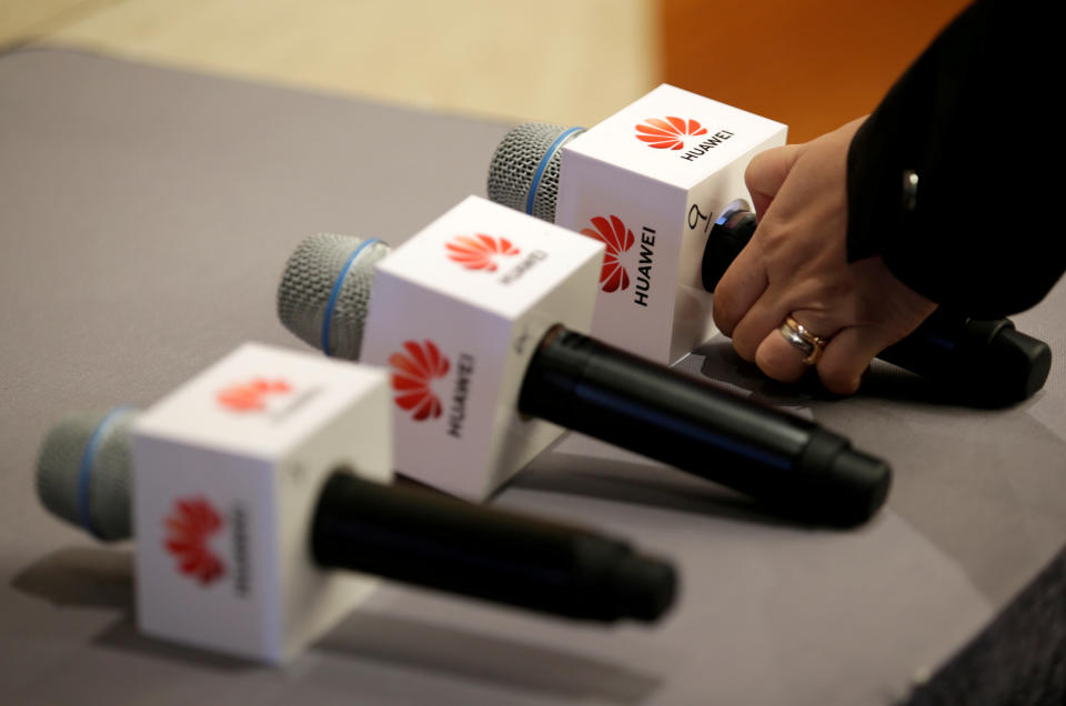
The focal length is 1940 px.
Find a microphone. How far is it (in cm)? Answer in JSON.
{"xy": [379, 532], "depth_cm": 72.6}
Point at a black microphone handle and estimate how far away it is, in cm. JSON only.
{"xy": [702, 430], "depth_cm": 80.1}
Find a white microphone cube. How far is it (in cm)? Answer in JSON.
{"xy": [250, 500], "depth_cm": 71.3}
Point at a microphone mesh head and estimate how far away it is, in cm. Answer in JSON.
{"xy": [97, 472], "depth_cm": 75.8}
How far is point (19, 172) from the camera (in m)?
1.146
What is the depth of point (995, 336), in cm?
89.3
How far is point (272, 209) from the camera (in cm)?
111.4
